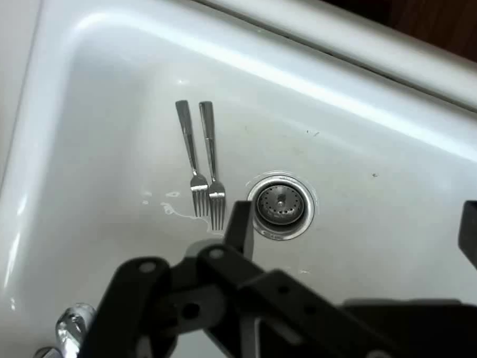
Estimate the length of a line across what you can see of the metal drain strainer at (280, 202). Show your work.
Real span ≈ 7.2 cm
Endpoints: (280, 184), (280, 225)
Span in pixels = 225 - 184 = 41 px
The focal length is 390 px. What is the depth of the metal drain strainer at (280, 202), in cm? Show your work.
Depth = focal length × real span / span in pixels = 390 × 7.2 / 41 = 68.5 cm
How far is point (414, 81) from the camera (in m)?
0.398
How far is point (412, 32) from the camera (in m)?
1.330
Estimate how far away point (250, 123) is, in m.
0.612
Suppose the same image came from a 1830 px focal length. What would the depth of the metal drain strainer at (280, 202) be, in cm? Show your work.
Depth = focal length × real span / span in pixels = 1830 × 7.2 / 41 = 321.4 cm
